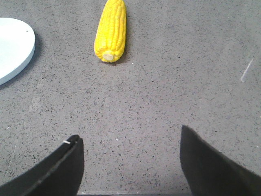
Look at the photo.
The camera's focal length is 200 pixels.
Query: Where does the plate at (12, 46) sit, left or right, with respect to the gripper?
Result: left
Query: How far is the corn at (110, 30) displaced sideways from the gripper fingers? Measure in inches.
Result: 1.4 in left
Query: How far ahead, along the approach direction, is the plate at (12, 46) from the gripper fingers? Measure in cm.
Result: around 28.5 cm
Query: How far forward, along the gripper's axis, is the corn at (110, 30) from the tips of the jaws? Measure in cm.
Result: around 25.4 cm
